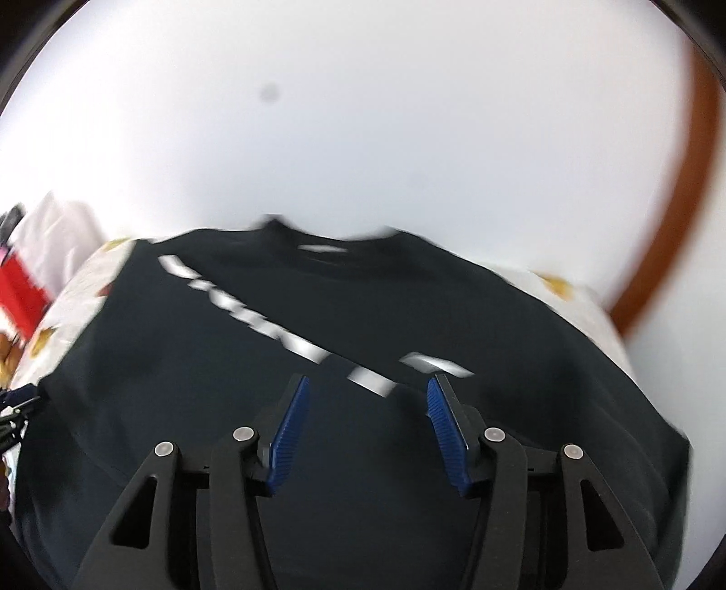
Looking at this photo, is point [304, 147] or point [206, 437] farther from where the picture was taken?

point [304, 147]

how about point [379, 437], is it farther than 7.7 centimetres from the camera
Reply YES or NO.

YES

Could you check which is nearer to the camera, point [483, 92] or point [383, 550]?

point [383, 550]

